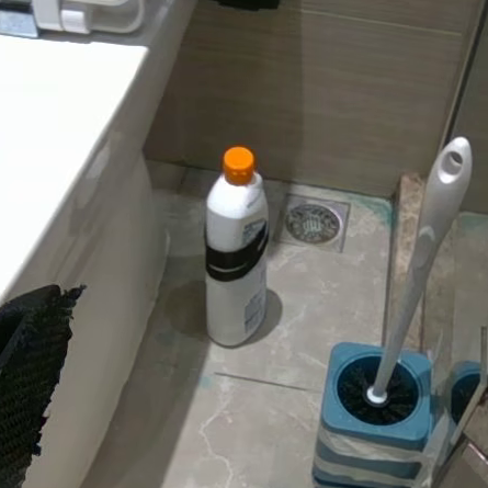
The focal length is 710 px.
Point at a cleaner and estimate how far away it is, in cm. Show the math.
Pixel: (236, 252)
Edge pixels: (204, 246), (268, 246)
Size in the image = 268 - 204 = 64 px
Actual size ~ 7.3 cm
Distance = focal length * actual size / size in the image = 710 * 7.3 / 64 = 81.0 cm
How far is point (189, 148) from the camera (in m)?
1.05
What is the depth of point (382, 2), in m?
0.83
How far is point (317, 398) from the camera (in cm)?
86.1
